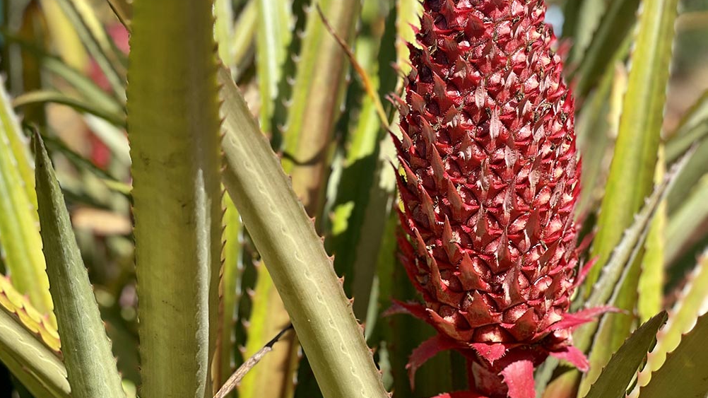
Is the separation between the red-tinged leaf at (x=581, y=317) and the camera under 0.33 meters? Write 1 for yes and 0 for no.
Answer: 0
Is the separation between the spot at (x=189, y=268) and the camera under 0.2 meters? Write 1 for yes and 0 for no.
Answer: 0
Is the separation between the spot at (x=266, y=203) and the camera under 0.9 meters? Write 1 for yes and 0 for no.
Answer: 1
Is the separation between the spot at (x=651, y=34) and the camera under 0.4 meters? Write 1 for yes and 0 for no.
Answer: 0
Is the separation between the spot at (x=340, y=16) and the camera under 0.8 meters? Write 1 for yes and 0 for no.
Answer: 1
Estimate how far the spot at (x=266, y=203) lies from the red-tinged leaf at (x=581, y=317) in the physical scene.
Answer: roughly 14.8 centimeters
